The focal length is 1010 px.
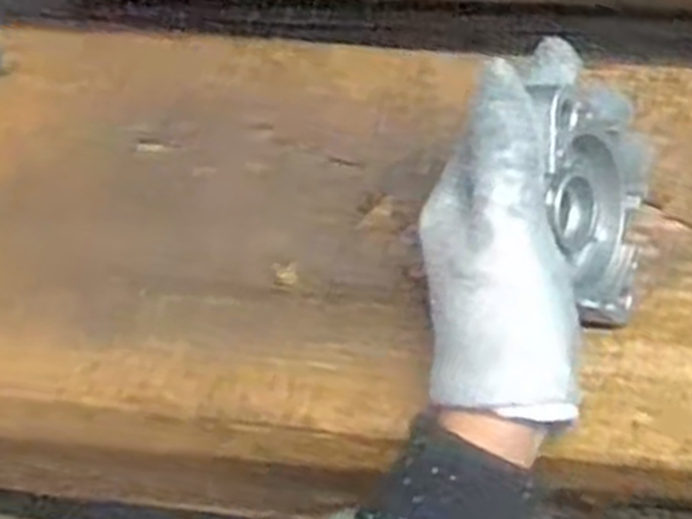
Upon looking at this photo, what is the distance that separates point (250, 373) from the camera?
43.1 cm

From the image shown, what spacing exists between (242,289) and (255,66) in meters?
0.112

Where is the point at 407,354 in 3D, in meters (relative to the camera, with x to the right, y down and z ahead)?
(0.026, 0.038, 0.413)

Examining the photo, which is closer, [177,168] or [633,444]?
[633,444]

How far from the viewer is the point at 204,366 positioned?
438 mm

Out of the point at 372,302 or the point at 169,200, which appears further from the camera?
the point at 169,200

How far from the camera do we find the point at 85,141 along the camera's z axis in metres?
0.497

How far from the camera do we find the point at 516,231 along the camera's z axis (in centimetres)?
32.7

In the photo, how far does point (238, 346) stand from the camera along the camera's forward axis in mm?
436

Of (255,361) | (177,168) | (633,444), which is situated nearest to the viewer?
(633,444)

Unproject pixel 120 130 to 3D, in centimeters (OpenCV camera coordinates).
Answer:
(-10.2, -6.1, 49.4)

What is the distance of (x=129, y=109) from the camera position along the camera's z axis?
493mm

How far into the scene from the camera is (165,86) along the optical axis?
492 mm

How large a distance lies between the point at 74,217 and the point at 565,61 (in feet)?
0.816

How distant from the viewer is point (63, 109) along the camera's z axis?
498 millimetres

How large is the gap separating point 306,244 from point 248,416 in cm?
7.4

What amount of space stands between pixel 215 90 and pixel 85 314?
11.8 centimetres

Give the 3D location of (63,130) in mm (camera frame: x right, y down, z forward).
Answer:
(-128, -61, 497)

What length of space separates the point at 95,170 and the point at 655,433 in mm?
280

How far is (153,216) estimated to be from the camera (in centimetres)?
48.5

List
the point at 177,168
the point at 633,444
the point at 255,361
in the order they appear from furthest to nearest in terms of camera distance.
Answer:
the point at 177,168 > the point at 255,361 > the point at 633,444

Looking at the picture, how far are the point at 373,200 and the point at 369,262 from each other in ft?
0.092

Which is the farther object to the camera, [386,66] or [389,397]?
[386,66]
